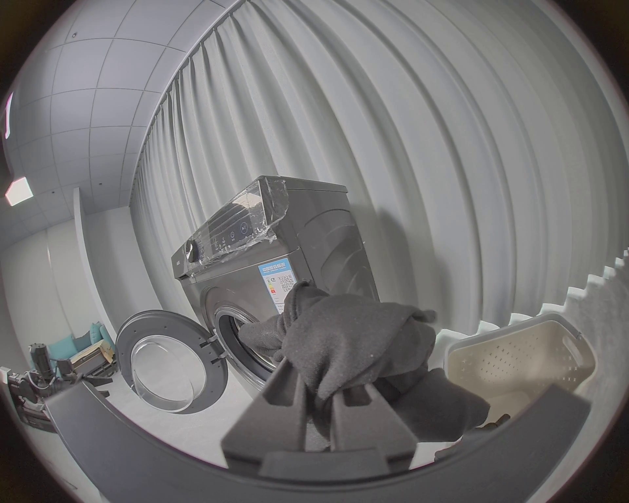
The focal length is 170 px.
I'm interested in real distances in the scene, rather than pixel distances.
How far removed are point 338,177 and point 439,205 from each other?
1.441 ft

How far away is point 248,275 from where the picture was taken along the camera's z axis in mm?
304

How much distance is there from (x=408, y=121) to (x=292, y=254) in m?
0.737

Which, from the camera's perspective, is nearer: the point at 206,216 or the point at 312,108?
the point at 312,108

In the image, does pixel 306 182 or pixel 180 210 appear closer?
pixel 306 182

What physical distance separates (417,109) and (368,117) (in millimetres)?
201

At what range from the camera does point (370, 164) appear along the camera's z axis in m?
0.655

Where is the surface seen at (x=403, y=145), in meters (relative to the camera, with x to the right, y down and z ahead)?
(0.376, -0.451, 0.609)

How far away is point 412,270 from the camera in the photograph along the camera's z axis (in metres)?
0.657

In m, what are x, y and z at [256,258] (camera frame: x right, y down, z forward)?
(-0.100, 0.014, 0.280)

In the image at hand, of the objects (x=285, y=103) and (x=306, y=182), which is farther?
(x=285, y=103)

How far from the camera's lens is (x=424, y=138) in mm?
524

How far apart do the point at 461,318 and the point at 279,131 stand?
1286mm

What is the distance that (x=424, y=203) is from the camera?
64.6 cm

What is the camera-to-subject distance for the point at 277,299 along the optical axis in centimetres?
28.6

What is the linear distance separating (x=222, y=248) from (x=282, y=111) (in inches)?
33.21

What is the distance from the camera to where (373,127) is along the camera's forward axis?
56.7cm

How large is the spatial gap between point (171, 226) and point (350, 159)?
6.321ft

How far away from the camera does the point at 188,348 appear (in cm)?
46.5

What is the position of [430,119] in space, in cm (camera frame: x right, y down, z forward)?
(43.6, -49.6, 46.2)

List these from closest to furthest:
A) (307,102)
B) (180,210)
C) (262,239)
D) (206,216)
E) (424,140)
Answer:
(262,239)
(424,140)
(307,102)
(206,216)
(180,210)

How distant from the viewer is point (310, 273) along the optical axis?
276mm

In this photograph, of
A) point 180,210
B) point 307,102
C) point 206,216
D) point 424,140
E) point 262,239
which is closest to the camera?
point 262,239
